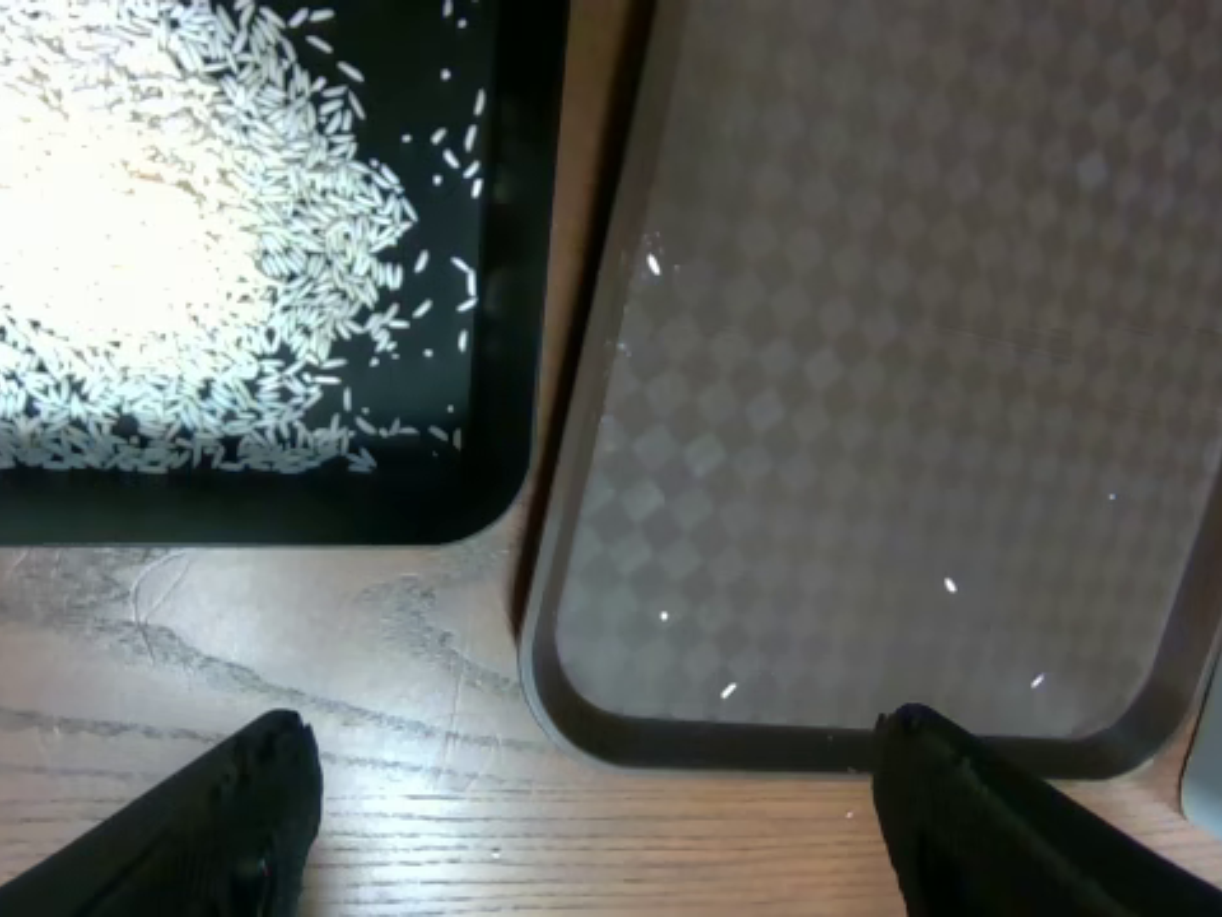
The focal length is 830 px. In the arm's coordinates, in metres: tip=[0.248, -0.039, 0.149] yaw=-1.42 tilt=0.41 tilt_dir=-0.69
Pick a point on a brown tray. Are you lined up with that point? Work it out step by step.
Brown tray: pixel (994, 215)
Spot straight below the gripper: (424, 490)
Error right in the image ≈ 0.193 m
Error up in the image ≈ 0.083 m
Image right, in the arm's axes = (cos(yaw), sin(yaw)) = (cos(-1.42), sin(-1.42)) = (0.150, -0.989)
Image up, in the arm's axes = (-sin(yaw), cos(yaw)) = (0.989, 0.150)
Move = error right × image right + error up × image up = 0.193 × (0.150, -0.989) + 0.083 × (0.989, 0.150) = (0.111, -0.178) m
Target = tip + move = (0.248, -0.039) + (0.111, -0.178) = (0.359, -0.217) m
Length of the move = √(0.111² + (-0.178)²) = 0.210 m
Lined up (within 0.02 m)? 0.210 ≥ 0.02, so no
